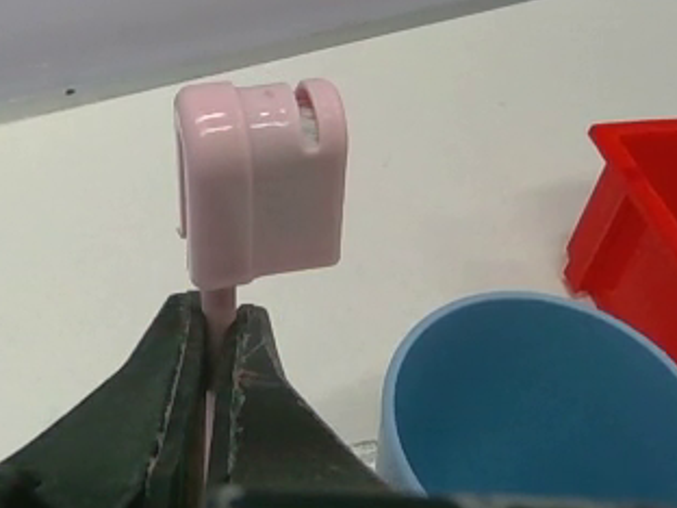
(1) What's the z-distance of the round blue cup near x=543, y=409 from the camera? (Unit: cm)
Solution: 28.0 centimetres
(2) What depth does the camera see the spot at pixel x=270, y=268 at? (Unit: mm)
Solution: 123 millimetres
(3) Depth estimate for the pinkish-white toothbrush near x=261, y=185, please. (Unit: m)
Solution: 0.111 metres
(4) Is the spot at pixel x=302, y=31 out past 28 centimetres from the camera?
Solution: Yes
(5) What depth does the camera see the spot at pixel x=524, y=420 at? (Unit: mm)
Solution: 286 millimetres
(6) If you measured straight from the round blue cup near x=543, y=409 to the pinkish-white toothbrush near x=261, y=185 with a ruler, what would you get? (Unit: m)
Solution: 0.194 metres
